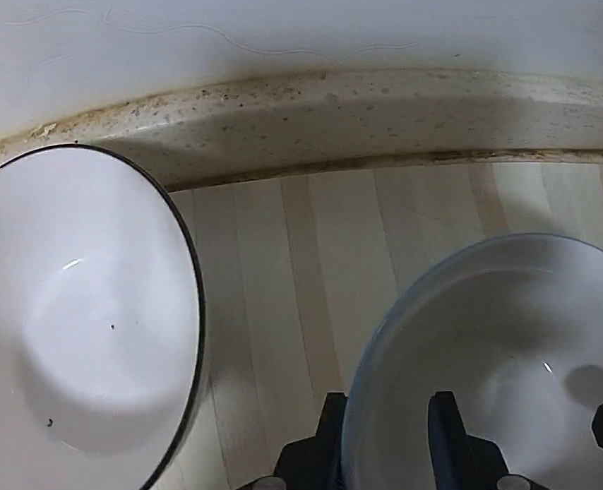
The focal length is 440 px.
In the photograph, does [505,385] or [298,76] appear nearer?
[505,385]

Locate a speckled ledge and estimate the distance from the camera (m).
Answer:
[383,108], 0.177 m

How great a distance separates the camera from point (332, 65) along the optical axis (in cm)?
17.5

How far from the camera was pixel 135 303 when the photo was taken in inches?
6.27

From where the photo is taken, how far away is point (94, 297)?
163 mm

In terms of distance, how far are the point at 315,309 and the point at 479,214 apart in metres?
0.088

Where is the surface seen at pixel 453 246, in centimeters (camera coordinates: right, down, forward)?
(6.6, 0.0, 18.2)

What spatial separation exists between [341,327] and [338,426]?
76mm

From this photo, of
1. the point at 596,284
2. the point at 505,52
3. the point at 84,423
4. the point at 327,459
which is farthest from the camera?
the point at 505,52

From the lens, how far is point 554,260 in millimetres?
113

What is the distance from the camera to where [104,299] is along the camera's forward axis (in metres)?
0.163

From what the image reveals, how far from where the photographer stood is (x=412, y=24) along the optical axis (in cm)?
15.8

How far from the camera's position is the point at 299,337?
16.7cm

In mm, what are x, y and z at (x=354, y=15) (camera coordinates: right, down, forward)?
(16, -90, 152)

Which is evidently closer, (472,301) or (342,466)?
(342,466)

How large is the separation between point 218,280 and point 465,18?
14.9cm

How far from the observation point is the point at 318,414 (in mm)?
157

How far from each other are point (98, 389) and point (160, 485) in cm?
4.5
